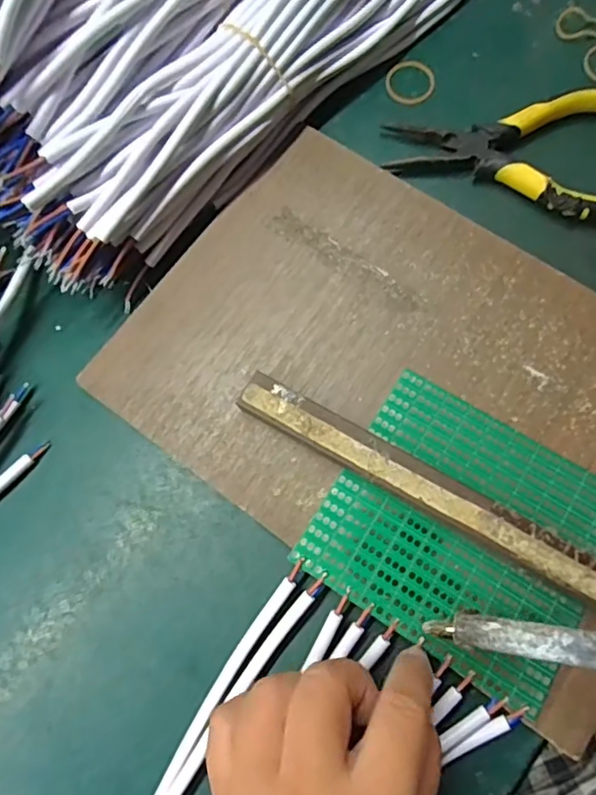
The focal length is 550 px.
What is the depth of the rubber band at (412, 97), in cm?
34.2
